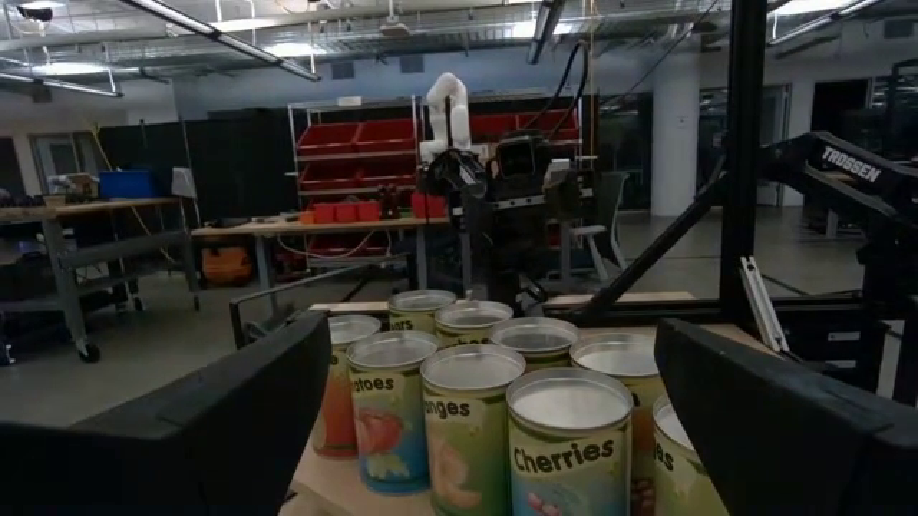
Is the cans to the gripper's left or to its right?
Right
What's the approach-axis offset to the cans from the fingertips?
8.5 centimetres
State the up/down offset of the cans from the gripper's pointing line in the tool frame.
Down 9.5 centimetres
